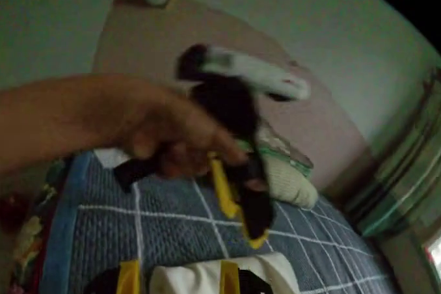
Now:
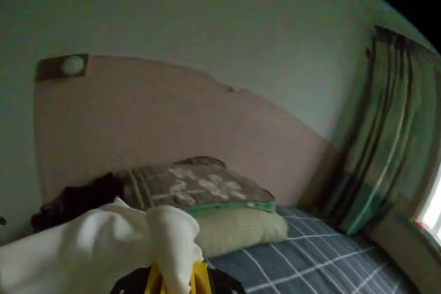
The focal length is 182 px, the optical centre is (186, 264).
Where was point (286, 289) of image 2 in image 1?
[308, 246]
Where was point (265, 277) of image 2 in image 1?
[292, 228]
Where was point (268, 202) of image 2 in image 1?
[307, 168]
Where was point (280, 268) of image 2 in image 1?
[305, 230]
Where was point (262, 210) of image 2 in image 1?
[301, 172]
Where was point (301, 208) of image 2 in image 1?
[326, 196]
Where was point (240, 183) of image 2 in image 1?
[286, 143]
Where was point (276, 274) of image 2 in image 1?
[301, 231]
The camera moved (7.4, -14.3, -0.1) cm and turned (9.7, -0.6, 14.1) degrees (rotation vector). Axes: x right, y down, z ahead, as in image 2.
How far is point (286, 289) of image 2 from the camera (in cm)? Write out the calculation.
Match in image 1: (308, 246)
Lens distortion: too large to triangulate
Depth ≈ 52.1 cm
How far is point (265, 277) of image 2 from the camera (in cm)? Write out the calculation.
Match in image 1: (292, 228)
Lens distortion: too large to triangulate
Depth ≈ 54.1 cm
